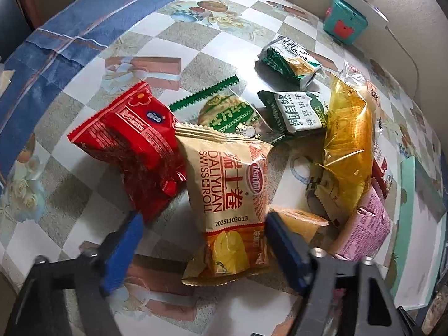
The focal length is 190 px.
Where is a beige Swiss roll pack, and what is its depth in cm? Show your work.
Location: (228, 199)
Endpoints: (190, 204), (268, 200)
Size in pixels = sqrt((268 - 190)**2 + (204 - 200)**2) = 78 px
Physical size ~ 4.7 cm
Depth = focal length * physical size / size in pixels = 190 * 4.7 / 78 = 11.4 cm
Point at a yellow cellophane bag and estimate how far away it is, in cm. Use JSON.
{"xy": [346, 149], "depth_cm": 11.1}
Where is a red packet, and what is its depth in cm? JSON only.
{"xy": [138, 149], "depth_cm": 11.2}
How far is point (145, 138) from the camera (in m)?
0.115
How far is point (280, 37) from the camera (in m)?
0.195
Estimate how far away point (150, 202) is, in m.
0.128
